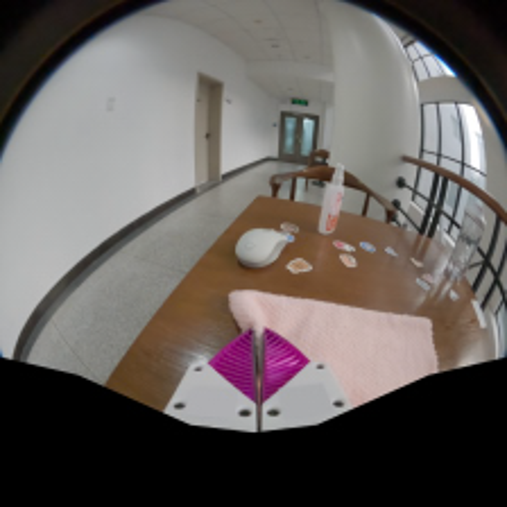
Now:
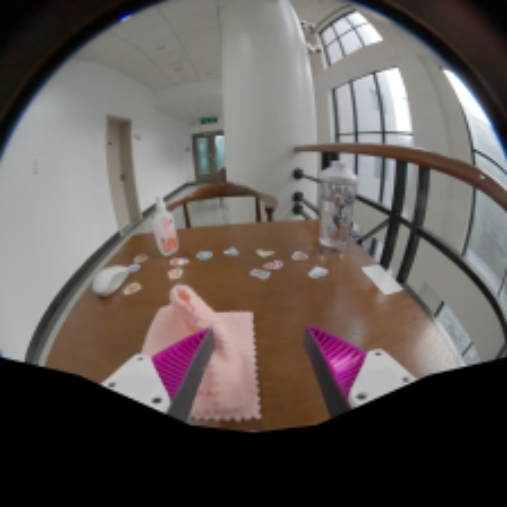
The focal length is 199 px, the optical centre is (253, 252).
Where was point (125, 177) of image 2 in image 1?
[210, 137]
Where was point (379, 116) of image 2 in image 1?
[460, 146]
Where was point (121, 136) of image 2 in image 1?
[210, 96]
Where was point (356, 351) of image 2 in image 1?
on the gripper
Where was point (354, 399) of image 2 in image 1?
on the gripper
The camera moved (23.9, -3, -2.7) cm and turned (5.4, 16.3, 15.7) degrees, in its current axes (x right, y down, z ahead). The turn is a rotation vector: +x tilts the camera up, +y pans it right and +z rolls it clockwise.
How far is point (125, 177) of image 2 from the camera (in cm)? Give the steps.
Match in image 1: (210, 137)
Lens distortion: too large to triangulate
Depth by eye ≈ 300.1 cm
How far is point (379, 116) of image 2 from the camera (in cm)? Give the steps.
Match in image 1: (460, 146)
Lens distortion: too large to triangulate
Depth by eye ≈ 303.4 cm
